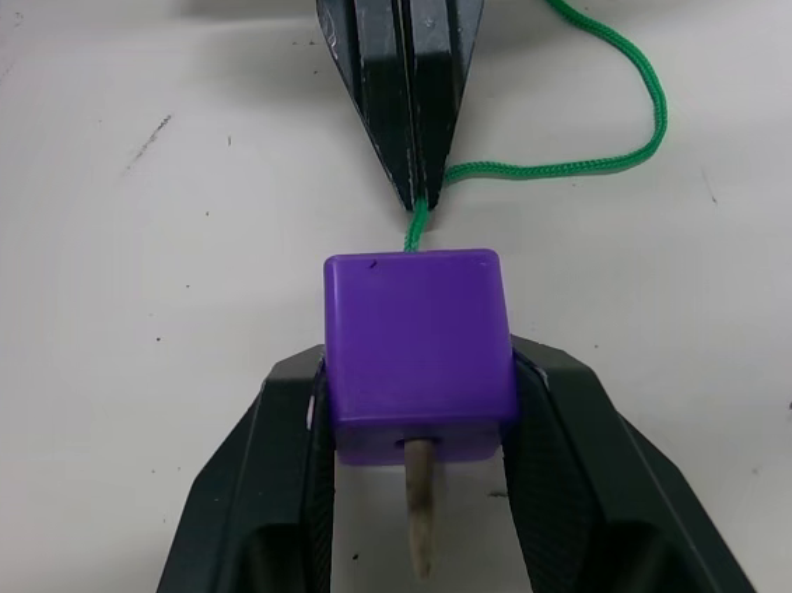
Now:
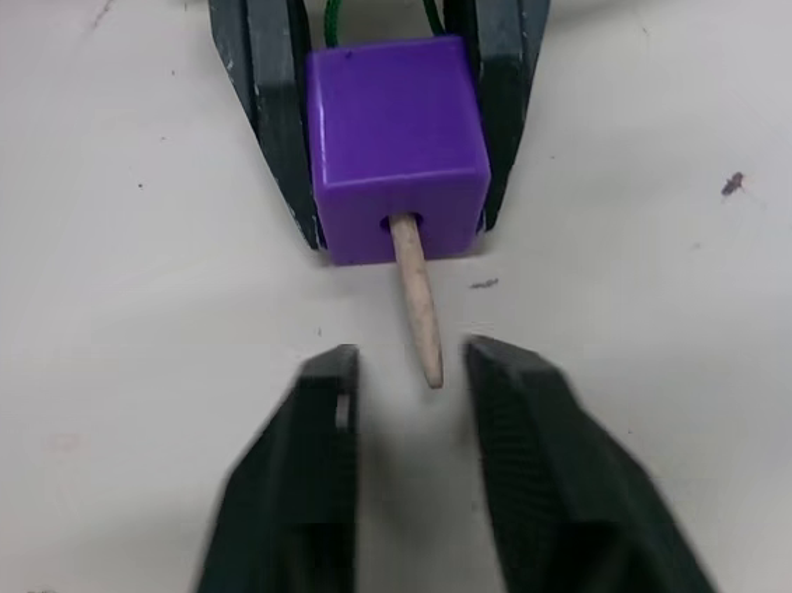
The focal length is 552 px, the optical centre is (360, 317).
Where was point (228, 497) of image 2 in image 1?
on the gripper
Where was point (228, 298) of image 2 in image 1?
hidden
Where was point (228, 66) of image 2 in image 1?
moved
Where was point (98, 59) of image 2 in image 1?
[138, 189]
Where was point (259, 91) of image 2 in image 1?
moved
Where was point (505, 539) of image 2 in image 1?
on the gripper
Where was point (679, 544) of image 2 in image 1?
on the gripper
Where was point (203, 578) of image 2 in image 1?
on the gripper
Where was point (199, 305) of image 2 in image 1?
hidden
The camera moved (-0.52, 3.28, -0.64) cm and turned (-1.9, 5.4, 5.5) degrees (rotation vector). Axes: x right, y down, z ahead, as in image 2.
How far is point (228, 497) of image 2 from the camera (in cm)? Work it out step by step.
Match in image 1: it moves with the camera, so can't triangulate
Depth ≈ 6.7 cm
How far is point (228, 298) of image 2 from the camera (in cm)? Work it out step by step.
Match in image 1: hidden, so can't triangulate
Depth ≈ 11.0 cm
